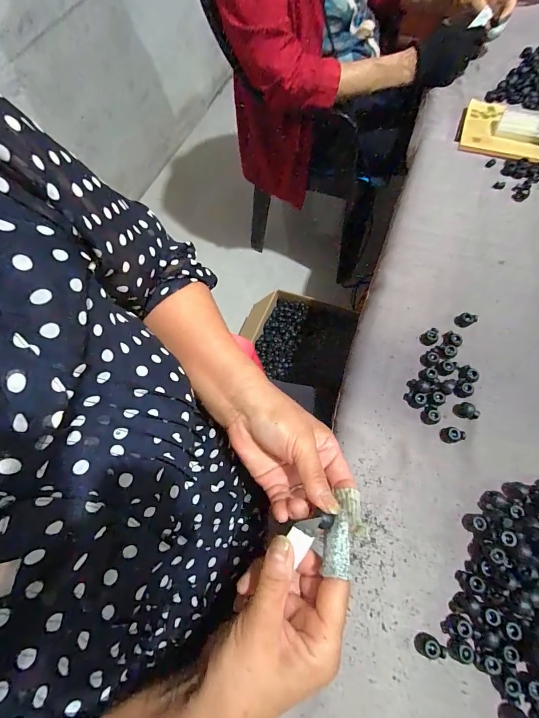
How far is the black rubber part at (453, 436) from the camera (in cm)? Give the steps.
Edges: (439, 436), (465, 434)
Actual size ≈ 2.6 cm
Apparent size = √((465 − 439)² + (436 − 434)²) = 26 px
Focal length ≈ 340 px
Depth = focal length × actual size ÷ apparent size = 340 × 2.6 ÷ 26 = 34.0 cm
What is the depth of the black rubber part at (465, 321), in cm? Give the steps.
Edges: (455, 325), (475, 315)
Actual size ≈ 2.7 cm
Apparent size = √((475 − 455)² + (325 − 315)²) = 22 px
Depth = focal length × actual size ÷ apparent size = 340 × 2.7 ÷ 22 = 41.7 cm
